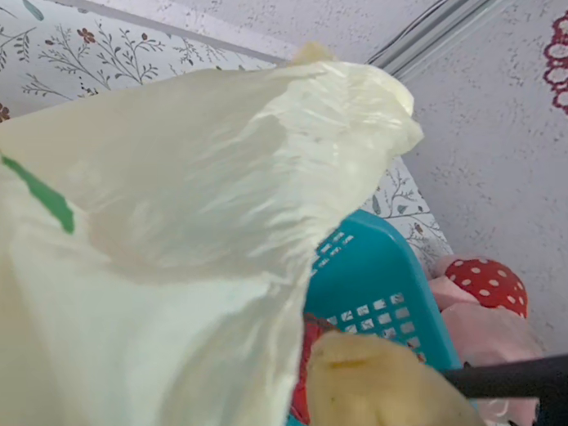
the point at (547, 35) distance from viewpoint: 31.9 inches
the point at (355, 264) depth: 18.8 inches
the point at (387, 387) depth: 9.0 inches
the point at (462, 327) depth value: 23.3 inches
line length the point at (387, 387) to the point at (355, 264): 9.8 inches
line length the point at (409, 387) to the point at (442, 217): 26.9 inches
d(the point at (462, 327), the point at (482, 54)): 16.6 inches
